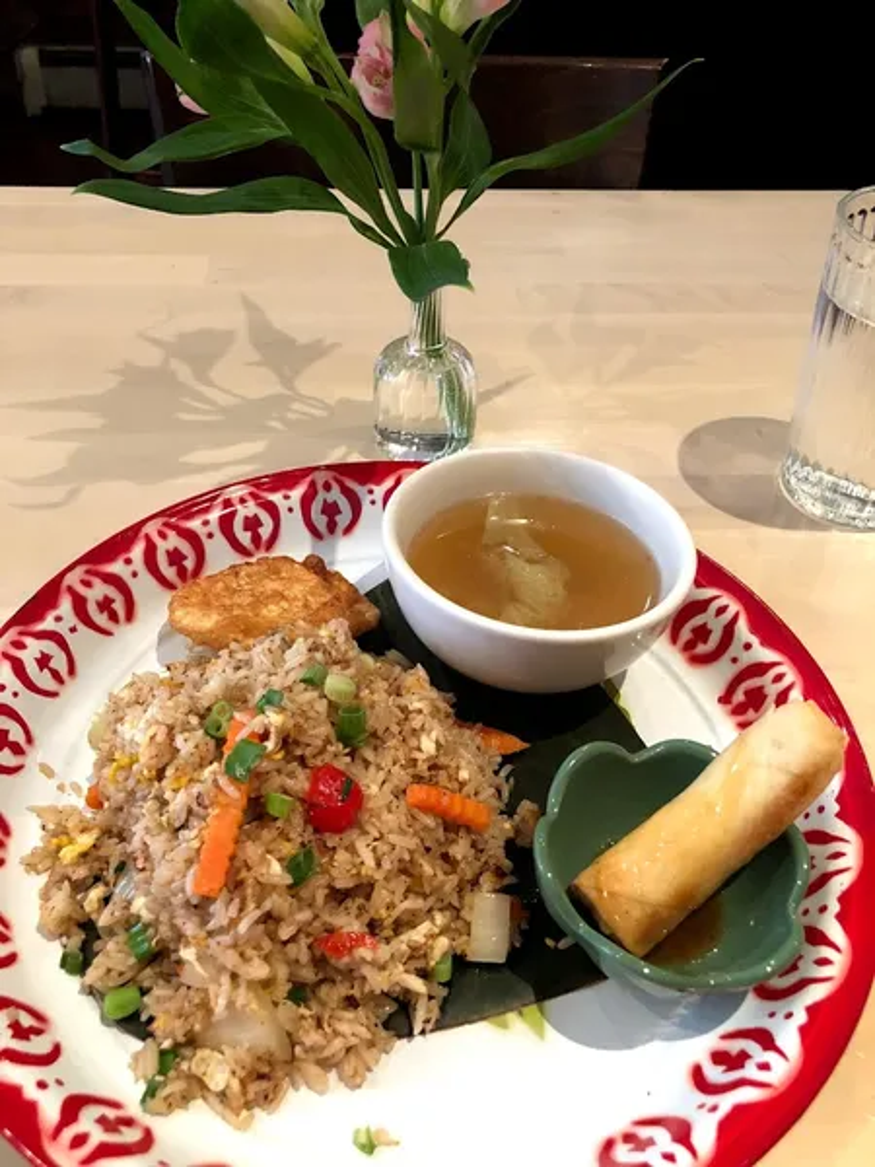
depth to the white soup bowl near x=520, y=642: 53 cm.
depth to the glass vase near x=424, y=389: 67 cm.
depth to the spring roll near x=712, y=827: 49 cm.
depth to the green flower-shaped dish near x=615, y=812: 52 cm.
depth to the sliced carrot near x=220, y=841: 48 cm.
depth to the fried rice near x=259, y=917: 48 cm.
